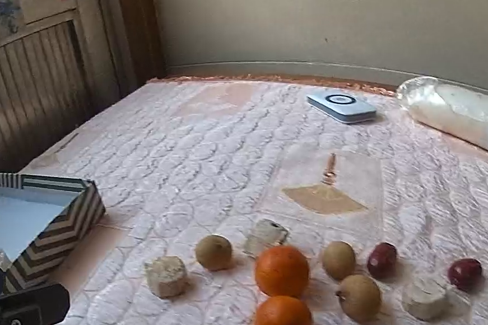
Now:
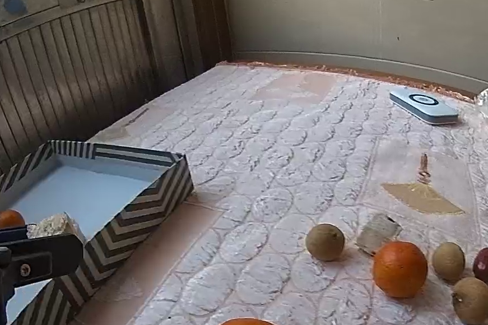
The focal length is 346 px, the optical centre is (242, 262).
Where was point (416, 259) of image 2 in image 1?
[291, 262]
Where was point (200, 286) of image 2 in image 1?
[103, 302]
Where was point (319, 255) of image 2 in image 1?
[207, 265]
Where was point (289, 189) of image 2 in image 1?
[191, 203]
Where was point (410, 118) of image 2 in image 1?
[326, 119]
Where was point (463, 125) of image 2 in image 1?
[381, 121]
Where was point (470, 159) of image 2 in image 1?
[383, 154]
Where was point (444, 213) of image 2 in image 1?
[344, 212]
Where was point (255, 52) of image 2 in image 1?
[186, 65]
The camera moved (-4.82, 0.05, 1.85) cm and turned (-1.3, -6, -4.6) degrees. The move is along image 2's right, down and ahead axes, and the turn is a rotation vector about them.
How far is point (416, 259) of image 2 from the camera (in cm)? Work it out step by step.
In image 1: (291, 262)
Lens distortion: too large to triangulate
Depth ≈ 17.8 cm
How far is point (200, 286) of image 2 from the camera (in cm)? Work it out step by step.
In image 1: (103, 302)
Lens distortion: too large to triangulate
Depth ≈ 22.0 cm
